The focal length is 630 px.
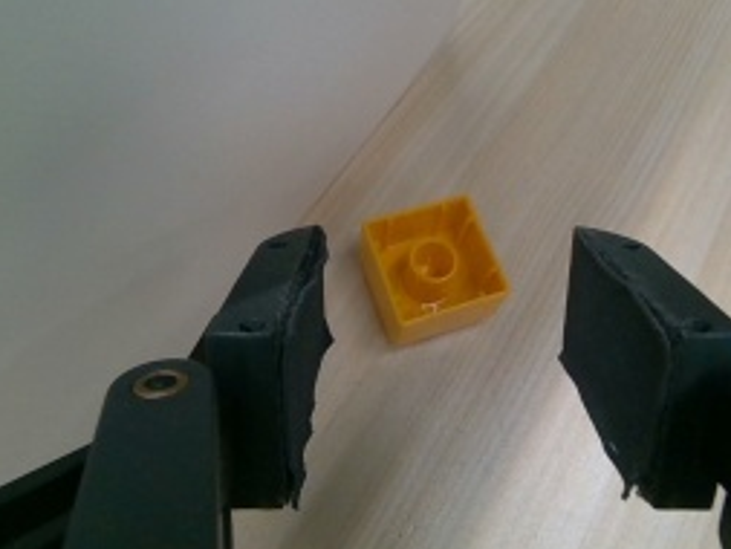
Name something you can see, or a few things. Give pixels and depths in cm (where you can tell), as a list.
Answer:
- white bin [76, 119]
- orange brick [434, 267]: 17.4 cm

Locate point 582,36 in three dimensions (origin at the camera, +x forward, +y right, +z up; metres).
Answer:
(0.235, 0.084, 0.092)

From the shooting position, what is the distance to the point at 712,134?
220 millimetres

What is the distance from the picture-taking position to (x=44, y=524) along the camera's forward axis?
0.07 m

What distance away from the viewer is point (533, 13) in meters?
0.24

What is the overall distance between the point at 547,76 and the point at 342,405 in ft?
0.46

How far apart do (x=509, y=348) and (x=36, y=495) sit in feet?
0.45

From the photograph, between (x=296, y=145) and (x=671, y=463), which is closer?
(x=671, y=463)

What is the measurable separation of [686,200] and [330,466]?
146mm

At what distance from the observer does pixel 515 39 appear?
0.762 ft

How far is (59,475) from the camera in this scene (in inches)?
2.82

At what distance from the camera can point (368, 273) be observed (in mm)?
177

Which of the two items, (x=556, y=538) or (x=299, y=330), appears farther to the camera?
(x=556, y=538)

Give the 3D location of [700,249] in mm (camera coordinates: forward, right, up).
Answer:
(200, 110, 8)

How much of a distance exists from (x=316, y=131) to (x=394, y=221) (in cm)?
3.2

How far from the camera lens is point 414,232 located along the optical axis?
175 mm

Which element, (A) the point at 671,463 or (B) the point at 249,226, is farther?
(B) the point at 249,226

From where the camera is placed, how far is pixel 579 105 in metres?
0.22
